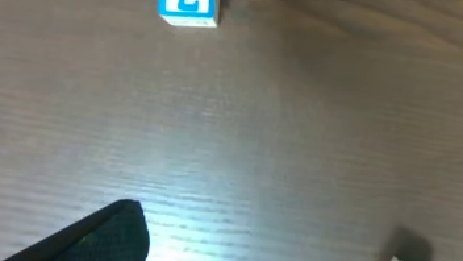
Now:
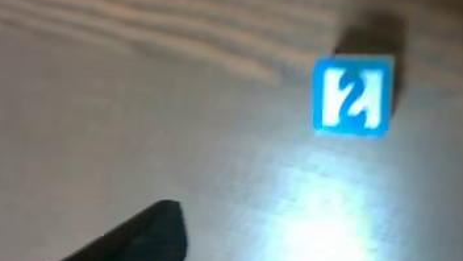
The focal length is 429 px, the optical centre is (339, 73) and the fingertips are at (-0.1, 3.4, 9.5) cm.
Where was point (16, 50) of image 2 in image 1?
out of view
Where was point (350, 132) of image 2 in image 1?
[187, 15]
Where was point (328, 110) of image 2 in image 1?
out of view
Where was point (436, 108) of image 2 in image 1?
[252, 16]
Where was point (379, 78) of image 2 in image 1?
out of view
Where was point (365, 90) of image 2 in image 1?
out of view
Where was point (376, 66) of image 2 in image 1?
out of view
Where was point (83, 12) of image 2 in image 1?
out of view
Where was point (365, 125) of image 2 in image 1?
[198, 11]
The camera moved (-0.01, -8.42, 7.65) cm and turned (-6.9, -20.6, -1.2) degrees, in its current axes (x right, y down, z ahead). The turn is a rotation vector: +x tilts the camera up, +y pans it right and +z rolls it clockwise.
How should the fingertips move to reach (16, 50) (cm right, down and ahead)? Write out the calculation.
Same point in image 1: out of view, so can't triangulate
Estimated depth ≈ 22.6 cm
Right of the camera ≈ -17.3 cm
Down from the camera ≈ -1.2 cm
From the fingertips = (right, down, depth) - fingertips = (-17.3, -1.2, 22.6) - (-0.1, 3.4, 9.5) = (-17.2, -4.6, 13.1) cm
If I closed now, would that point be between the fingertips? no
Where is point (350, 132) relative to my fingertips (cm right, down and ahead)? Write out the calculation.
Same point in image 1: (187, 15)
Lens distortion: small
With the camera's turn undone = (187, 15) rotated by (6.9, 20.6, 1.2) degrees = (347, -36)
Shift in y = -36 - 132 = -168 px
Pixels from centre = -36 - 73 = -109 px
Depth = (focal length · move down - pixels from centre · move ahead) / shift = (429 · (-8.42) - (-109) · 7.65) / (-168) = (-3612.18 - (-833.85)) / (-168) = -2778.33 / (-168) = 16.5 cm
Right of the camera = (x - centre x) · depth / focal length = (350 - 339) · 16.5 / 429 = 0.4 cm
Down from the camera = (y - centre y) · depth / focal length = (132 - 73) · 16.5 / 429 = 2.3 cm
From the fingertips = (right, down, depth) - fingertips = (0.4, 2.3, 16.5) - (-0.1, 3.4, 9.5) = (0.5, -1.1, 7.0) cm
If I closed now, would that point be between the fingertips? no
